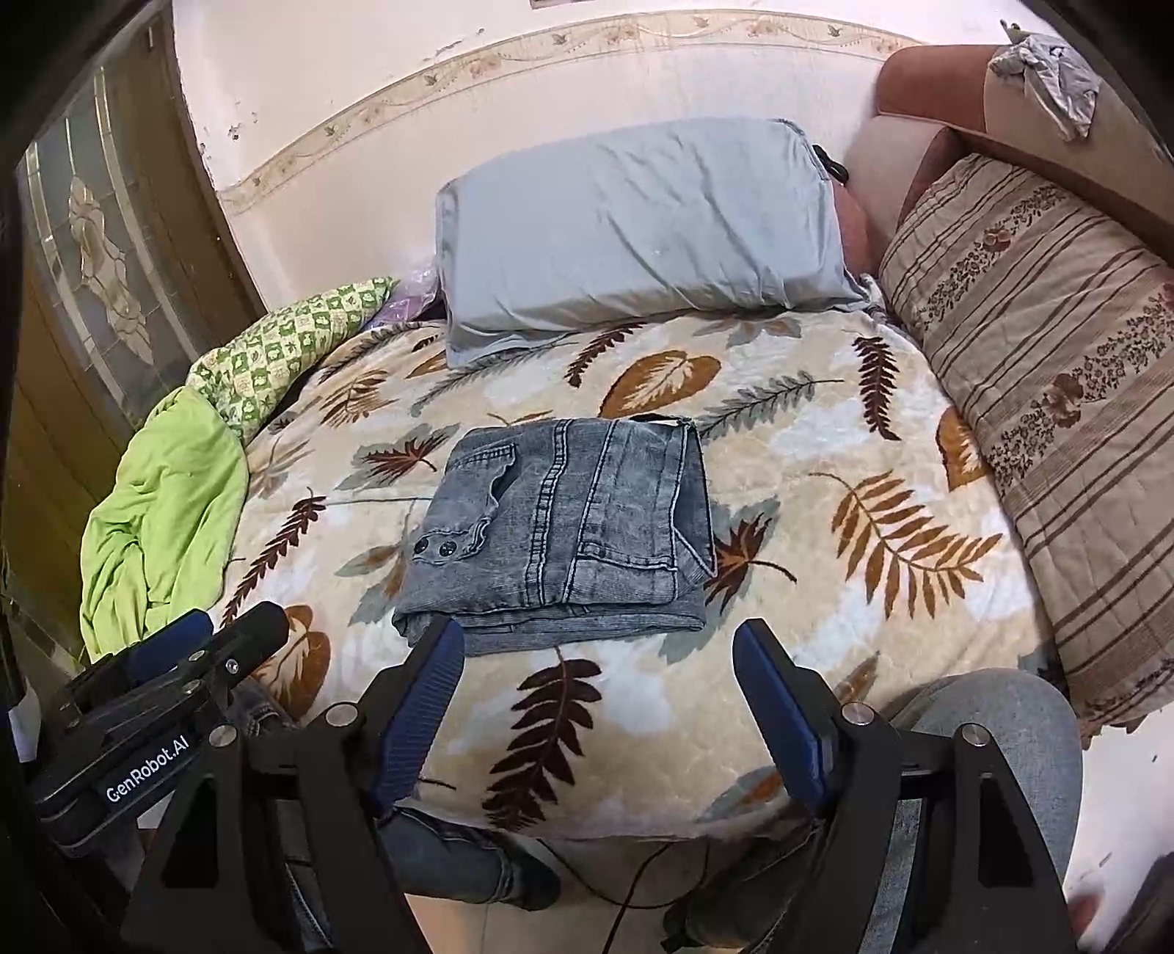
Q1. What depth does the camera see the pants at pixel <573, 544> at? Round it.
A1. 12 inches

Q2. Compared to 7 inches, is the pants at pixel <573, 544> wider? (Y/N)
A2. Y

